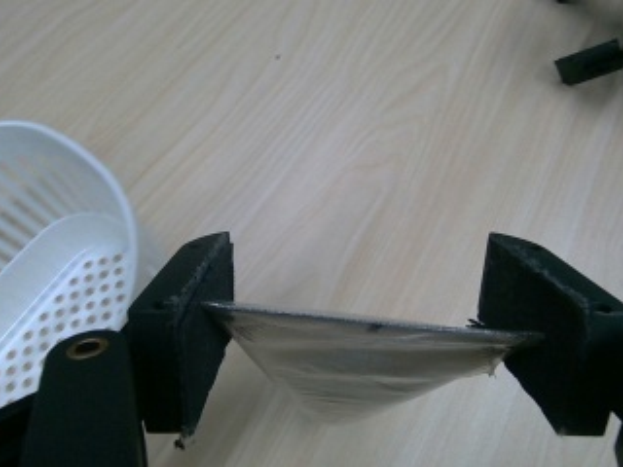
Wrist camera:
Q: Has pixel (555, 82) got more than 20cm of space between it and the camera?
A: yes
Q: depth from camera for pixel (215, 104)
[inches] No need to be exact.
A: 12in
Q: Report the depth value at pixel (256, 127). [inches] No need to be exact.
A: 12in
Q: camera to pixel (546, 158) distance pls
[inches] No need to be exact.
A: 12in
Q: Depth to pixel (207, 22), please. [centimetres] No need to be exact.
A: 34cm
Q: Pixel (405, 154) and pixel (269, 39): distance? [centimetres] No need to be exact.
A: 15cm
